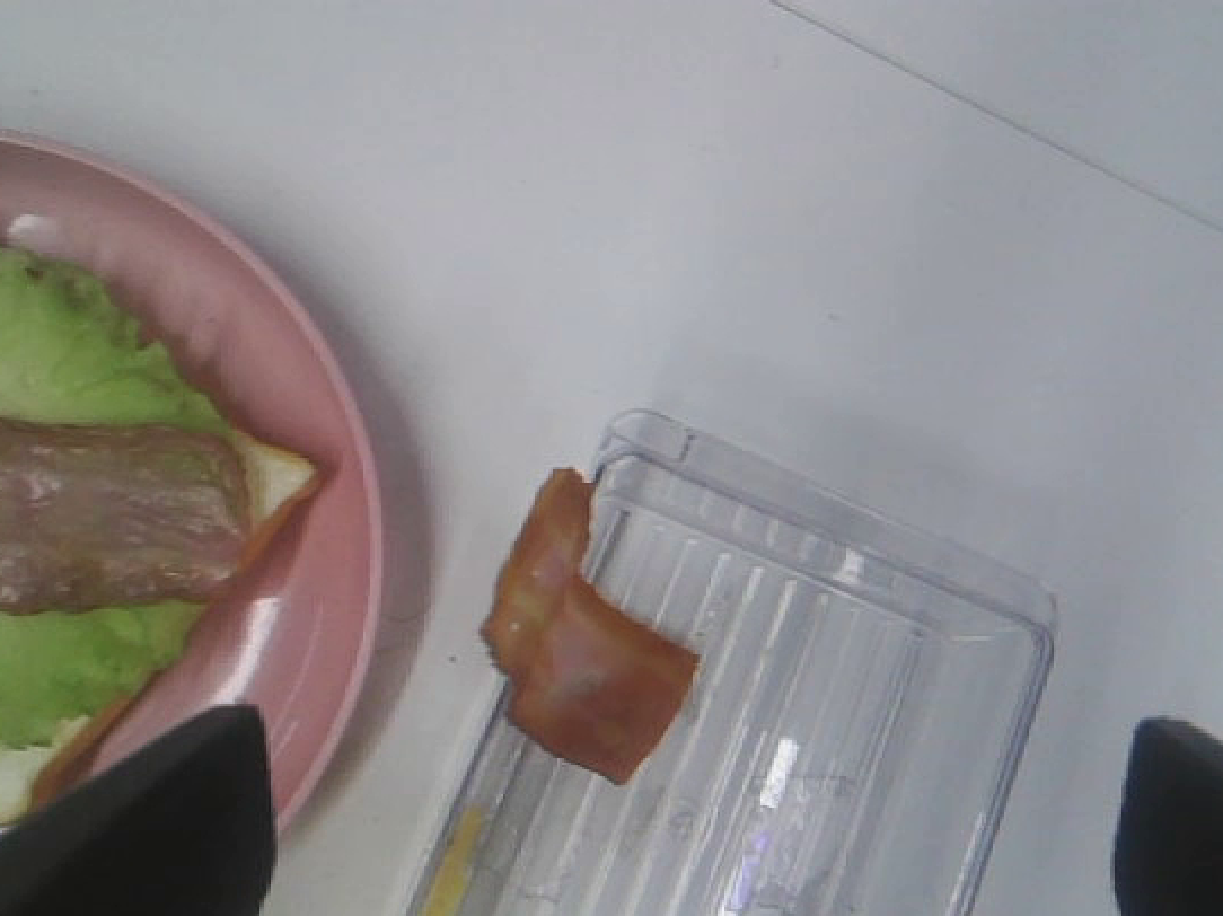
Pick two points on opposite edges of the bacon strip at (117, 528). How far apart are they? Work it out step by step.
Real span ≈ 4.1 cm
Endpoints: (117, 427), (117, 603)
Apparent span = 603 - 427 = 176 px
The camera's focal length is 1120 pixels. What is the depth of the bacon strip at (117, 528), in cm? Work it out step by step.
Distance = focal length × real span / apparent span = 1120 × 4.1 / 176 = 26.1 cm
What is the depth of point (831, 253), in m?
0.35
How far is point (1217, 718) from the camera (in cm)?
36.3
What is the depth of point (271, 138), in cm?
31.3
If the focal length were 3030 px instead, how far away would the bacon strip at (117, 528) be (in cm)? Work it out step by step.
Distance = focal length × real span / apparent span = 3030 × 4.1 / 176 = 70.6 cm
